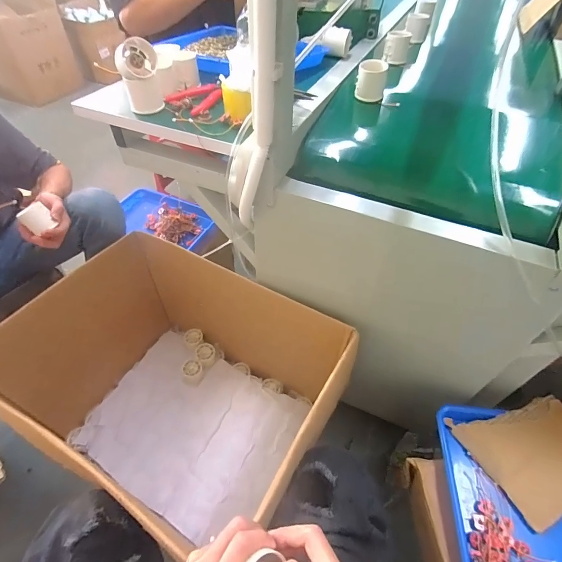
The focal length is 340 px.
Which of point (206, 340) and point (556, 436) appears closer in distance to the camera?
point (556, 436)

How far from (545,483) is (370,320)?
0.422m

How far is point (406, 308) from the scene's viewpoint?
778mm

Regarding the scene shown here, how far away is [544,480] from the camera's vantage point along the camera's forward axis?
0.573 metres

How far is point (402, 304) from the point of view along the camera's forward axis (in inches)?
30.87

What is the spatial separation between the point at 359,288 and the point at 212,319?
44.8 centimetres

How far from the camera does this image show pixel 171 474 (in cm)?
80.7

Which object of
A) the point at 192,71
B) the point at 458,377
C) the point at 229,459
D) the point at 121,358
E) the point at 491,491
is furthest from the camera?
the point at 121,358

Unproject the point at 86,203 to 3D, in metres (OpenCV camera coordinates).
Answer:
(-0.452, -0.181, 0.794)

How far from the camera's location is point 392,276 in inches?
31.06

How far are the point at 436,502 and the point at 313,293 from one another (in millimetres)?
494

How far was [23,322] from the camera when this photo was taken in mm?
665

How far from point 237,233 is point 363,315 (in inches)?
15.13

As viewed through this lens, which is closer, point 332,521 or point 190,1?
point 332,521

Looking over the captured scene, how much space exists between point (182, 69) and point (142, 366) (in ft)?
2.438

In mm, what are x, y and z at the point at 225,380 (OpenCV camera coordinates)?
(-155, 276, 948)

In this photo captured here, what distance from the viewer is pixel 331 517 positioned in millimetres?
491

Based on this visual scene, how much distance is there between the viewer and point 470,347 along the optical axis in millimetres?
690

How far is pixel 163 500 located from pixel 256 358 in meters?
0.401

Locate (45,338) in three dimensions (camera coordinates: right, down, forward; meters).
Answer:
(-0.499, 0.123, 0.723)

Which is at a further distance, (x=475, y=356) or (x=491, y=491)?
(x=475, y=356)

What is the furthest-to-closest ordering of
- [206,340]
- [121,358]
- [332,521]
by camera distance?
1. [206,340]
2. [121,358]
3. [332,521]

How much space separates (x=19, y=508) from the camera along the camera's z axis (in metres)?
0.845
